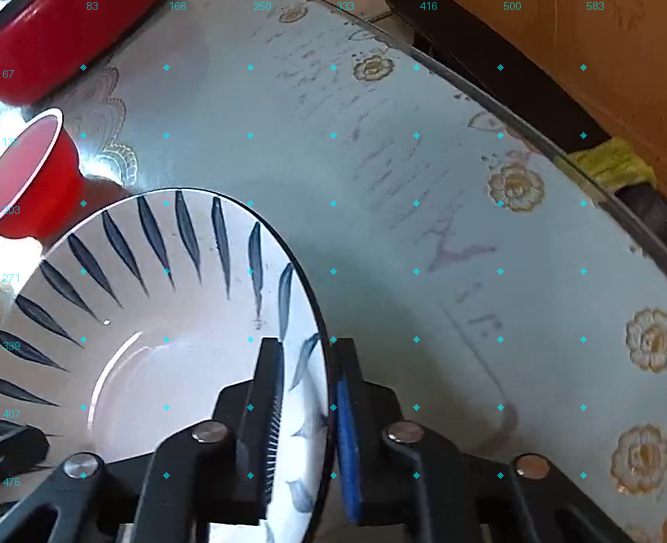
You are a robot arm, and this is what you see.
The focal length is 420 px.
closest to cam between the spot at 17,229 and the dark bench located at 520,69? The spot at 17,229
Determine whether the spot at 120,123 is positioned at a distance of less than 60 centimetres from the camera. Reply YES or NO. YES
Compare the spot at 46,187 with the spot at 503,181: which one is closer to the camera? The spot at 503,181
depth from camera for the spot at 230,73 29.4 centimetres
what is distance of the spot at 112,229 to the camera 17.3 centimetres
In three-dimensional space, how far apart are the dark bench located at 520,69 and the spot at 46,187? 75.5 centimetres
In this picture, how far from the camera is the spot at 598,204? 15.9 centimetres
